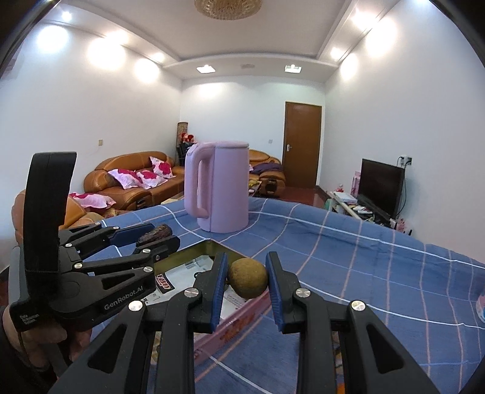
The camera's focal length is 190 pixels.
[request] Tell me if the small tan round fruit is wider than 2 inches.
A: No
B: Yes
[reply] A
[request] what is distance of the small tan round fruit to the camera
A: 8 inches
B: 4 inches
[reply] B
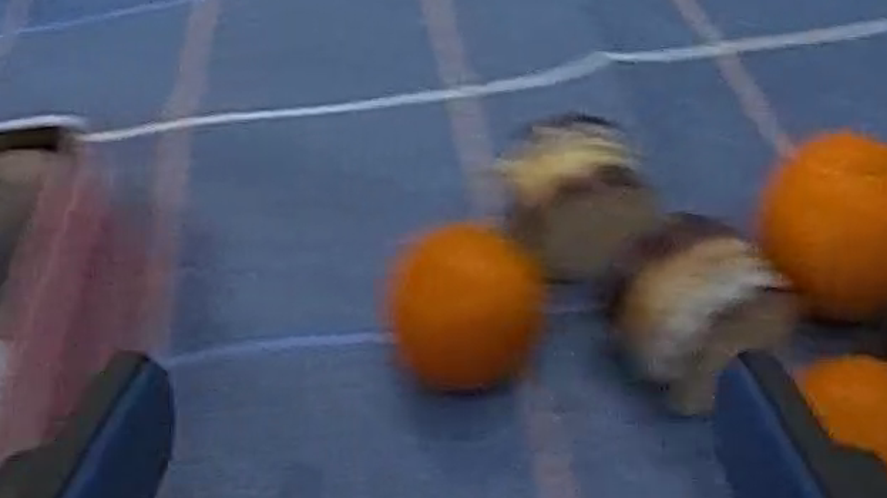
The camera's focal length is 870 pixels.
[request] Tell me if the orange at <467, 290> is wider than 2 inches.
A: Yes
B: No
[reply] B
[request] what is distance of the orange at <467, 290> to the camera
A: 7 inches
B: 4 inches
[reply] A
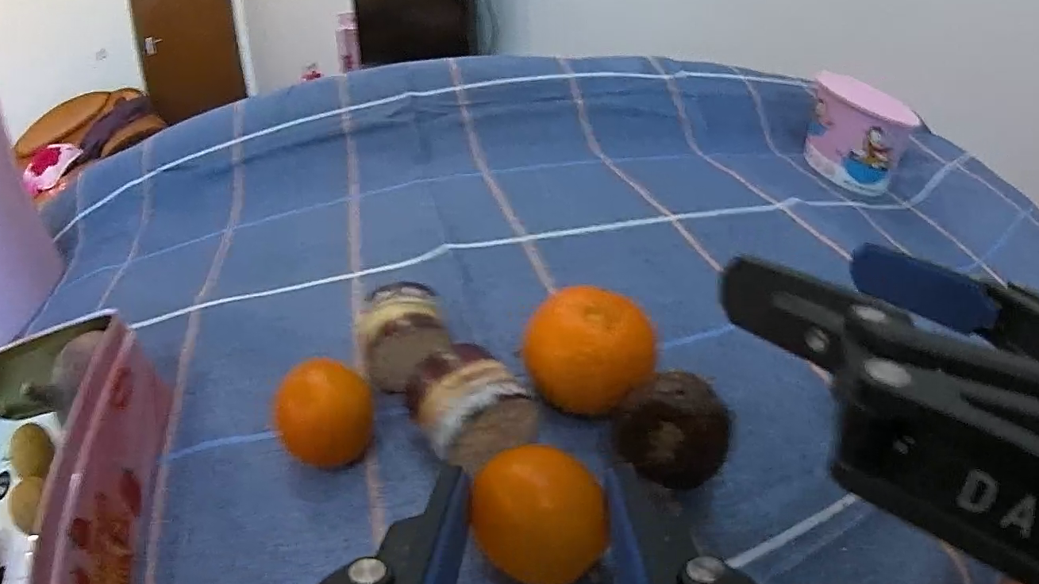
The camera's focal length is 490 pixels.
[request] what is distance of the pink tin at <856, 141> to the camera
A: 12 inches
B: 3 inches
C: 6 inches
[reply] A
